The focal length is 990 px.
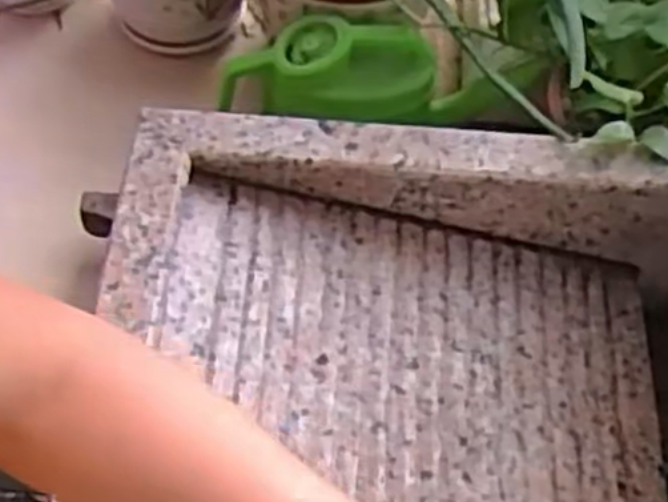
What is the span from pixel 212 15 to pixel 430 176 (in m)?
0.42

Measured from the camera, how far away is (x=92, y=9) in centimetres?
118.1

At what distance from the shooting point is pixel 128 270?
0.72 metres

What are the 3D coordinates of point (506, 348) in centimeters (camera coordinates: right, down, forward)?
(14.0, 7.9, 80.7)

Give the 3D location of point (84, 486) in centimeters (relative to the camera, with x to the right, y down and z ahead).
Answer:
(-10.8, 10.2, 43.2)

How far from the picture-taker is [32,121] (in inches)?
43.38

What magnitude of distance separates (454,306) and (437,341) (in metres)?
0.04

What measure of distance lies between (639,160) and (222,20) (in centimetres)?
52.0

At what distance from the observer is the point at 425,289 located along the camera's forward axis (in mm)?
812

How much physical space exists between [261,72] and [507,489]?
451mm

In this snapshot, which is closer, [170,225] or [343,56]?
[170,225]

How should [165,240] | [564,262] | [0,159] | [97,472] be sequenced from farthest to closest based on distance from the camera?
[0,159] → [564,262] → [165,240] → [97,472]

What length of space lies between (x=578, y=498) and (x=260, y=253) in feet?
1.01

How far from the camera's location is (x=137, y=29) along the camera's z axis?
1.12m

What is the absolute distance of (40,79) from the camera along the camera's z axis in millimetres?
1134

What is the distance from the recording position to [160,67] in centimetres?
114.5

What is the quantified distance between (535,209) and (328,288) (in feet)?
0.61

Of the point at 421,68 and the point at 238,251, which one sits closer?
the point at 238,251

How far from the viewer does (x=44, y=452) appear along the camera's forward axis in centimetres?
41.4

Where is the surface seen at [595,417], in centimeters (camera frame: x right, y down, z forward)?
(20.9, 13.3, 79.6)

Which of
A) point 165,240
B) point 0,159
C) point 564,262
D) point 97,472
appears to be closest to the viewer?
point 97,472

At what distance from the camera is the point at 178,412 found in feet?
1.42

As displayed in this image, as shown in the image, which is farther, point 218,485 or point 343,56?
point 343,56
